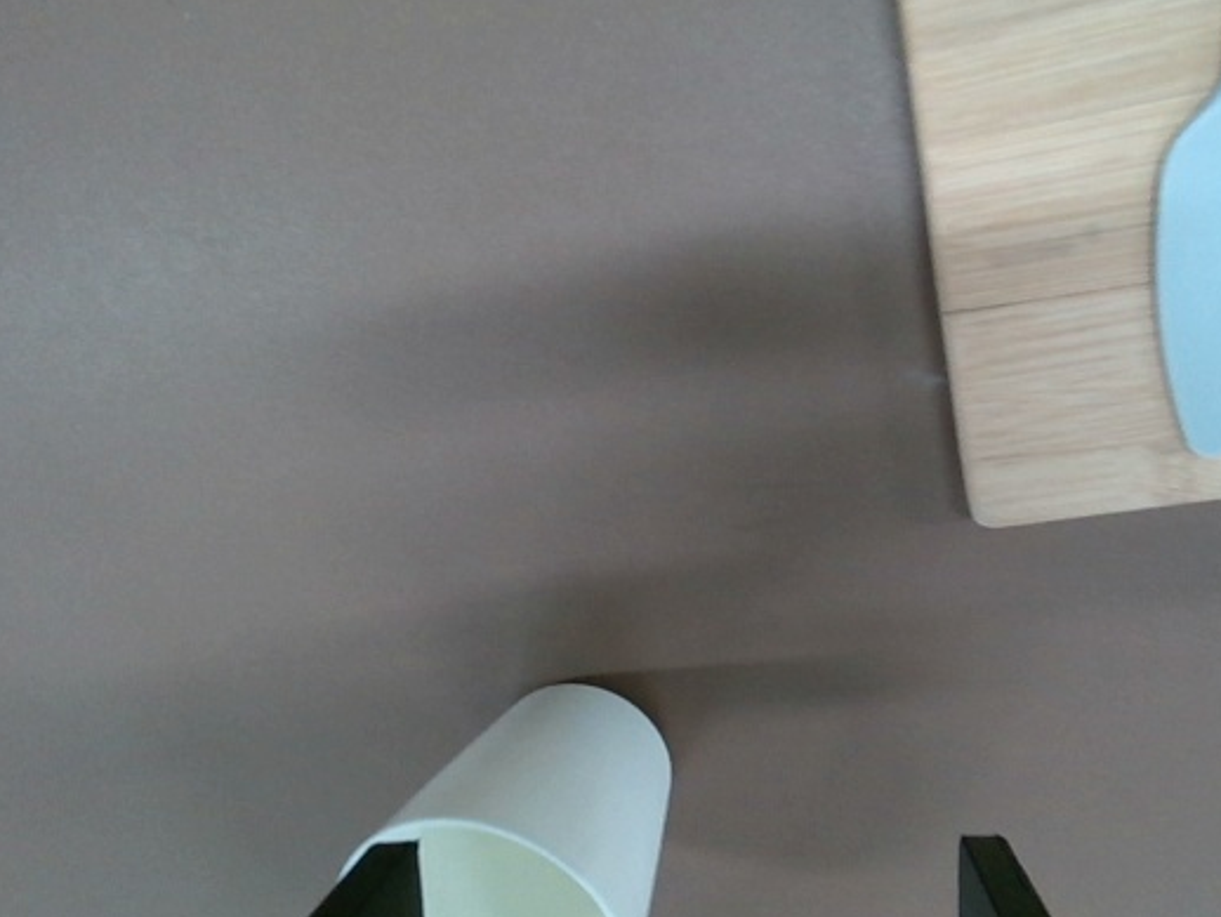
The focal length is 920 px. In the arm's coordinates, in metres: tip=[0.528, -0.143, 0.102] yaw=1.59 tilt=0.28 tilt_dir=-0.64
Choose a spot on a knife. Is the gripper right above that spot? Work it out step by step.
Knife: at (1217, 210)
Spot straight below the gripper: (773, 602)
Offset right in the image ≈ 0.103 m
Offset up in the image ≈ 0.107 m
Image right, in the arm's axes = (cos(yaw), sin(yaw)) = (cos(1.59), sin(1.59)) = (-0.019, 1.000)
Image up, in the arm's axes = (-sin(yaw), cos(yaw)) = (-1.000, -0.019)
Move = offset right · image right + offset up · image up = 0.103 · (-0.019, 1.000) + 0.107 · (-1.000, -0.019) = (-0.109, 0.101) m
New position = tip + move = (0.528, -0.143) + (-0.109, 0.101) = (0.419, -0.042) m
Length of the move = √((-0.109)² + 0.101²) = 0.149 m
Lined up (within 0.02 m)? 0.149 ≥ 0.02, so no
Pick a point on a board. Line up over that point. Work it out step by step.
Board: at (1052, 305)
Spot straight below the gripper: (773, 602)
Offset right in the image ≈ 0.069 m
Offset up in the image ≈ 0.086 m
Image right, in the arm's axes = (cos(yaw), sin(yaw)) = (cos(1.59), sin(1.59)) = (-0.019, 1.000)
Image up, in the arm's axes = (-sin(yaw), cos(yaw)) = (-1.000, -0.019)
Move = offset right · image right + offset up · image up = 0.069 · (-0.019, 1.000) + 0.086 · (-1.000, -0.019) = (-0.087, 0.067) m
New position = tip + move = (0.528, -0.143) + (-0.087, 0.067) = (0.441, -0.076) m
Length of the move = √((-0.087)² + 0.067²) = 0.110 m
Lined up before the move (within 0.02 m)? 0.110 ≥ 0.02, so no
